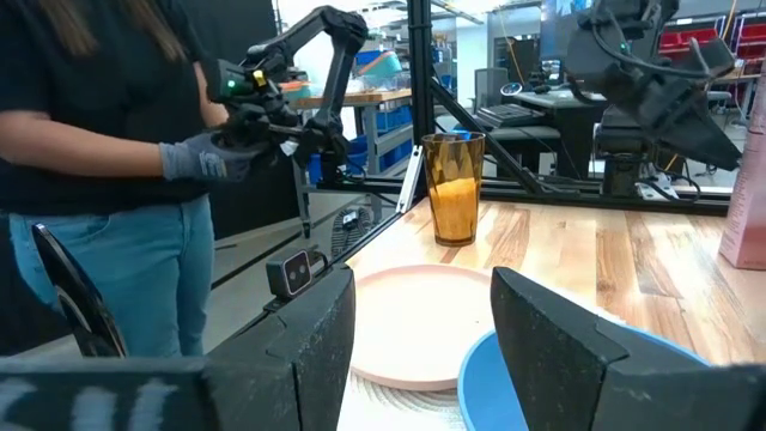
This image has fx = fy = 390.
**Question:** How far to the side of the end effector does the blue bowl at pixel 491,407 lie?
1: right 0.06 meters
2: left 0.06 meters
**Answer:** 1

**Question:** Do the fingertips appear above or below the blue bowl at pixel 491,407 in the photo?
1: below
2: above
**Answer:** 2

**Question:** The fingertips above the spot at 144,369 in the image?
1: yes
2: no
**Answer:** 1

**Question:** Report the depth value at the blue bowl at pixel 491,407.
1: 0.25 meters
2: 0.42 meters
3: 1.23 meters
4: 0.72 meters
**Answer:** 1

